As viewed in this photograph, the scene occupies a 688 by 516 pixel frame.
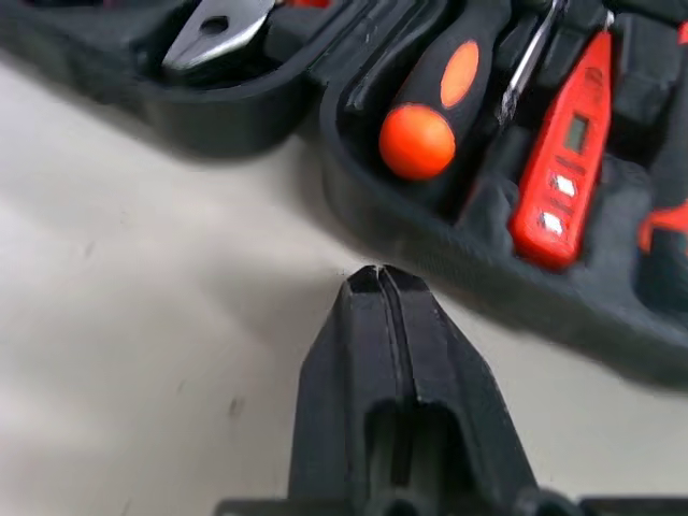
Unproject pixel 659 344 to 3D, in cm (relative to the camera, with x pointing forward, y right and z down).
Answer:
(9.6, 7.1, 1.9)

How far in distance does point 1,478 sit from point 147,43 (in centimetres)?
11.4

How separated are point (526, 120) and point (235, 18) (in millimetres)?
94

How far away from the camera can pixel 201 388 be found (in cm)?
10.4

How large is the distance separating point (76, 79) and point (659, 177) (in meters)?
0.17

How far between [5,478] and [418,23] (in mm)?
166

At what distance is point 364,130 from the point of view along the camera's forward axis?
0.392 feet

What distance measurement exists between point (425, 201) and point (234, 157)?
0.186ft

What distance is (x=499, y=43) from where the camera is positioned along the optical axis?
143 millimetres

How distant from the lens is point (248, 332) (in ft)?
0.36

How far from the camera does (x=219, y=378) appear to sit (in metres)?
0.10

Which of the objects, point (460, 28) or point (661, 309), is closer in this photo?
point (661, 309)

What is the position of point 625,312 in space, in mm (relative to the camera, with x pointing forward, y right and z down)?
(96, 64, 12)

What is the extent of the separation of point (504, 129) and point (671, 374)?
7.8 cm

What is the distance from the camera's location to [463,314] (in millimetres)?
117

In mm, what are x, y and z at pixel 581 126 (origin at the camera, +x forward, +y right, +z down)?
(125, 70, -39)

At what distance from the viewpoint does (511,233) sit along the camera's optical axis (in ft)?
0.34

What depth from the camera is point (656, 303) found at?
10.2 centimetres

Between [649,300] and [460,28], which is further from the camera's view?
[460,28]

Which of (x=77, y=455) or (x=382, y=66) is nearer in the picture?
(x=77, y=455)

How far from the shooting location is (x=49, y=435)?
0.10 metres
